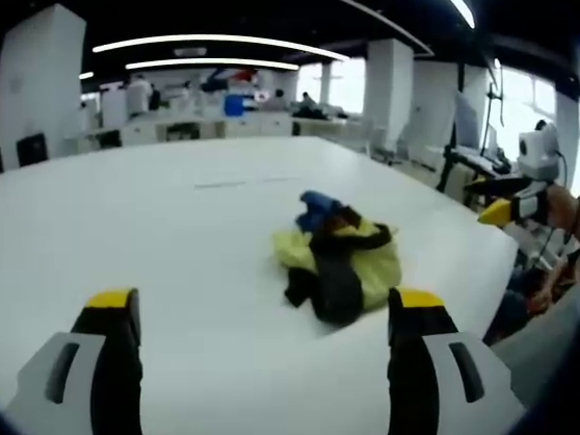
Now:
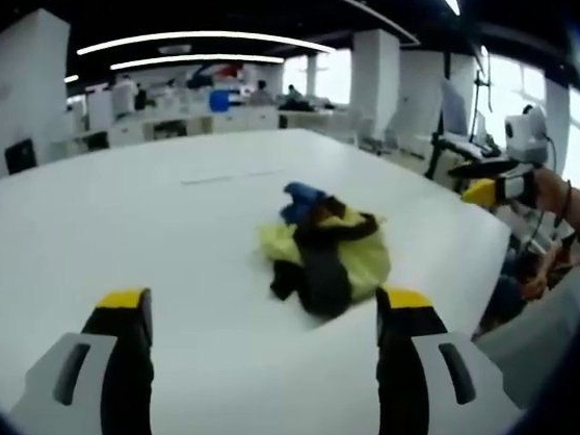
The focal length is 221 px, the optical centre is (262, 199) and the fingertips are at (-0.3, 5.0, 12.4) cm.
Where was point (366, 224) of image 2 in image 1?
[380, 234]
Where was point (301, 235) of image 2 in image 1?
[316, 243]
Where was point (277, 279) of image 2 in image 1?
[291, 286]
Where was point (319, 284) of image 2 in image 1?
[331, 291]
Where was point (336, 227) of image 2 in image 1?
[351, 236]
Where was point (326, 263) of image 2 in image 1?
[340, 271]
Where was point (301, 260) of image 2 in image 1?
[316, 268]
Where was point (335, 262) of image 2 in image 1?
[348, 271]
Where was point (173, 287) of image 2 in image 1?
[181, 289]
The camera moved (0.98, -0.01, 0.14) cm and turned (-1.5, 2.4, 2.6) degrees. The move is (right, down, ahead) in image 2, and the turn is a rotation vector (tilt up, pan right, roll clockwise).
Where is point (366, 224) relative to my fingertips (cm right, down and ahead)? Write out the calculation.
Match in image 1: (380, 234)
Lens distortion: too large to triangulate
Depth ≈ 24.1 cm
Right of the camera ≈ 12.4 cm
Down from the camera ≈ 3.0 cm
From the fingertips = (right, down, depth) - fingertips = (12.4, 3.0, 24.1) - (-0.3, 5.0, 12.4) = (12.7, -2.0, 11.7) cm
Between the fingers? no
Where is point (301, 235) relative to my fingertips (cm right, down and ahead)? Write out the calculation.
Match in image 1: (316, 243)
Lens distortion: small
With the camera's turn undone = (316, 243) rotated by (1.5, -2.4, -2.6) degrees = (308, 234)
Disparity in x = 308 - 301 = 7 px, too small to triangulate
Depth ≈ 24.8 cm
Right of the camera ≈ 4.6 cm
Down from the camera ≈ 4.2 cm
From the fingertips = (right, down, depth) - fingertips = (4.6, 4.2, 24.8) - (-0.3, 5.0, 12.4) = (4.9, -0.8, 12.4) cm
Between the fingers? no
